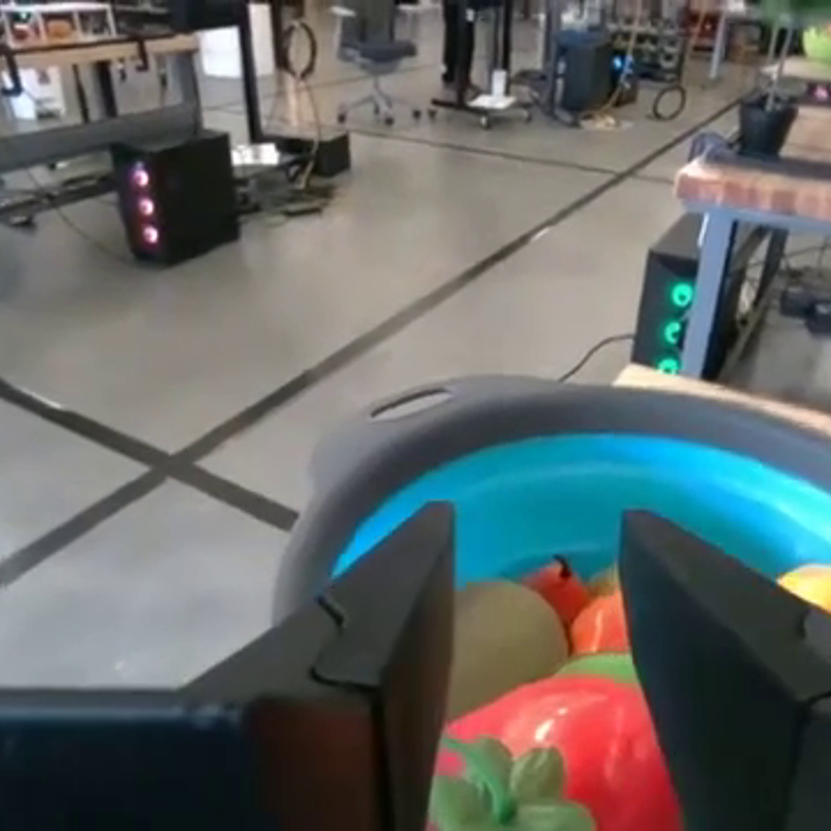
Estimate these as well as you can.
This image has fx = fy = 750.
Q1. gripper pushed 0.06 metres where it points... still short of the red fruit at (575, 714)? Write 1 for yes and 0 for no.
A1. 0

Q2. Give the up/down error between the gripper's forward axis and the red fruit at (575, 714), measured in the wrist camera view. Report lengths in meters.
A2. 0.059 metres down

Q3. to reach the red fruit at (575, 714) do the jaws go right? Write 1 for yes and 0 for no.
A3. 1

